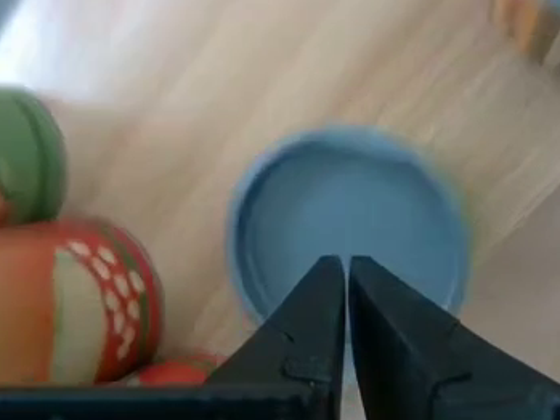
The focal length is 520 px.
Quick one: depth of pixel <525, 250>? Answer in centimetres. Roughly 18.6 centimetres
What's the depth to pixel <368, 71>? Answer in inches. Roughly 6.3 inches
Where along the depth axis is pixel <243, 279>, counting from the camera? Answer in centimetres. Roughly 13.9 centimetres
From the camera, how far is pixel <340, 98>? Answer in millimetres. Roughly 163 millimetres
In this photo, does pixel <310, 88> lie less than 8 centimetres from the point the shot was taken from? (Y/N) N
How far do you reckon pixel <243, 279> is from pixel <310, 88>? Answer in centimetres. Roughly 6.7 centimetres
